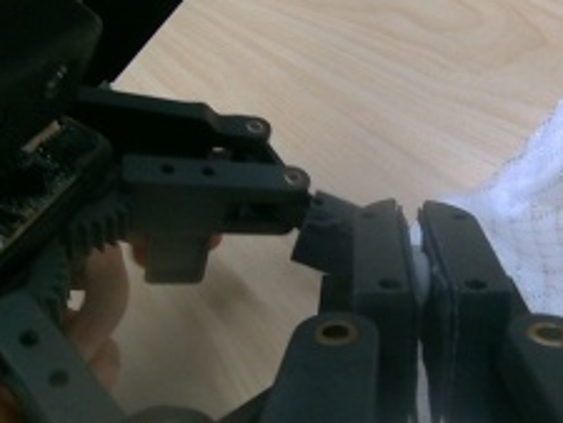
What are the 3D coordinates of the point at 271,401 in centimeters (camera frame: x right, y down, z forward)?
(-0.1, 2.4, 6.9)

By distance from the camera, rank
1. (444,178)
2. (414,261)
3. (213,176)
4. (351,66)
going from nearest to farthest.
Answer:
(414,261)
(213,176)
(444,178)
(351,66)

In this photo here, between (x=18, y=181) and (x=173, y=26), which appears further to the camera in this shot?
(x=173, y=26)

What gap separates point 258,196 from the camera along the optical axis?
0.494ft

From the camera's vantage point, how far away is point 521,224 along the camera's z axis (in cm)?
15.4

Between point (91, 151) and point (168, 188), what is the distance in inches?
0.83

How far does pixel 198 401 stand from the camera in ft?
0.712

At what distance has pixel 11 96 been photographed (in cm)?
8.7

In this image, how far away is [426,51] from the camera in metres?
0.218

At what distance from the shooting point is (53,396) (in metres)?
0.083

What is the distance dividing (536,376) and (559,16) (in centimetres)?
16.5

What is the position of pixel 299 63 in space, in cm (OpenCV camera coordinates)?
(0.9, -7.1, 26.5)

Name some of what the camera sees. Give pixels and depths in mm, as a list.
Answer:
- counter (434, 28): 221 mm

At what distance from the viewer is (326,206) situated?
0.518 feet

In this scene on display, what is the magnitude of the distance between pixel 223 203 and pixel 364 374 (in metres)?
0.087

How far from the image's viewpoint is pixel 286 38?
279 mm

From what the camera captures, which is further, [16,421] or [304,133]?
[304,133]
